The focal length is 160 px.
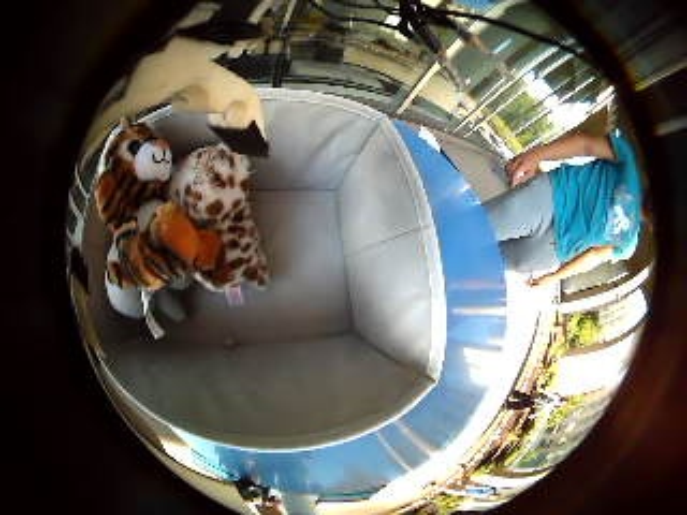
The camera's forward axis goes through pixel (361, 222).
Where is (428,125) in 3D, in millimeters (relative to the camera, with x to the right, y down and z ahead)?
(884, -1437, 1672)

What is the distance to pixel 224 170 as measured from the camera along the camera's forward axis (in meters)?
0.102

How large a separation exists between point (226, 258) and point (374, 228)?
0.471 feet

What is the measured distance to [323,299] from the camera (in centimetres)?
20.3

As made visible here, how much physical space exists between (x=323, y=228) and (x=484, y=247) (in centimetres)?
46.9

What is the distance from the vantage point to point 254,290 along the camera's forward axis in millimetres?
174

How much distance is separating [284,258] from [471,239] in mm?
450

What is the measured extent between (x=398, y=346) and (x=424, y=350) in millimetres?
30

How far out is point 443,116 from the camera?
1.827 meters

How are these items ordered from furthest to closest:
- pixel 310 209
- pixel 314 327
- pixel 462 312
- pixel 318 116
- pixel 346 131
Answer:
pixel 462 312
pixel 310 209
pixel 314 327
pixel 346 131
pixel 318 116

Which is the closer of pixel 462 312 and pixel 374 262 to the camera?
pixel 374 262

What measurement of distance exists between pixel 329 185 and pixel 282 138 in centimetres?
10.4

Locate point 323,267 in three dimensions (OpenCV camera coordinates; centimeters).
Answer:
(-4.7, 3.8, 21.5)

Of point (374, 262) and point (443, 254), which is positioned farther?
point (443, 254)

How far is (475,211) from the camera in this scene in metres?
0.439

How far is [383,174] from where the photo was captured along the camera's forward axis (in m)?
0.144

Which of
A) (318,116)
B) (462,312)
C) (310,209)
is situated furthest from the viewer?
(462,312)

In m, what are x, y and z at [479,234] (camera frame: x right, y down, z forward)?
(0.367, -0.014, 0.417)

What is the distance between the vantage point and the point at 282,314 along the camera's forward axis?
0.585 ft

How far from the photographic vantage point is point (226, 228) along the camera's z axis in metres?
0.118

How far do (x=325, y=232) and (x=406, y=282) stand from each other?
144 mm

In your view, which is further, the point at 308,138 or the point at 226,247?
the point at 308,138

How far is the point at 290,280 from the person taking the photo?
195 mm
